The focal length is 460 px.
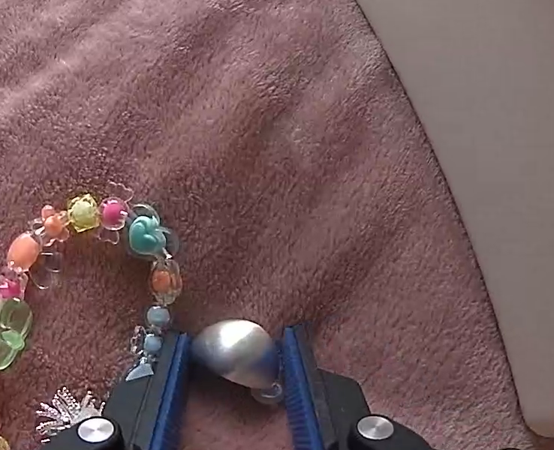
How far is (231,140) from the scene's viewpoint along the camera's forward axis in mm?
135

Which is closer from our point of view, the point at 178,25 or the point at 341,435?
the point at 341,435

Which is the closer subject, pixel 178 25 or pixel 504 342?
pixel 504 342

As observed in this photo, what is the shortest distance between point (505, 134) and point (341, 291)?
0.059 m

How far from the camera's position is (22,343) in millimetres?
103

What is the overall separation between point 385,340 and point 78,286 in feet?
0.270

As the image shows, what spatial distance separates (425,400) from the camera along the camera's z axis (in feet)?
0.364

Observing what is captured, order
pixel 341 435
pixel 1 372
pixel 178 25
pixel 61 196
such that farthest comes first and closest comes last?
pixel 178 25 > pixel 61 196 > pixel 1 372 > pixel 341 435

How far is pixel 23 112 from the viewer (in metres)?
0.131

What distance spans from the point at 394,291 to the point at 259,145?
0.057 metres

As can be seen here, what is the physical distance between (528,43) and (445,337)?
3.09 inches

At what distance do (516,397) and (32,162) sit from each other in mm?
160

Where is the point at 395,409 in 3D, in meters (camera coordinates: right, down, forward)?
(0.031, 0.047, 0.109)

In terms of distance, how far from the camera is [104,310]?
0.365ft

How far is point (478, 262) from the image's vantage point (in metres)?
0.129

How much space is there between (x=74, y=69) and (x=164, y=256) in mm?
77

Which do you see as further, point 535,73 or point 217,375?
point 217,375

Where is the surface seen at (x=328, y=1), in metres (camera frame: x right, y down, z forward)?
(0.022, -0.091, 0.172)

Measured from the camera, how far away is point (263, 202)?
0.129 m

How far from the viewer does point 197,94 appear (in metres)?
0.142

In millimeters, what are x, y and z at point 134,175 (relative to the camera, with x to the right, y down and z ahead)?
(-41, -14, 128)

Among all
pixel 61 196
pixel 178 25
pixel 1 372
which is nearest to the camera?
pixel 1 372

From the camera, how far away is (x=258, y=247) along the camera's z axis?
0.405 feet
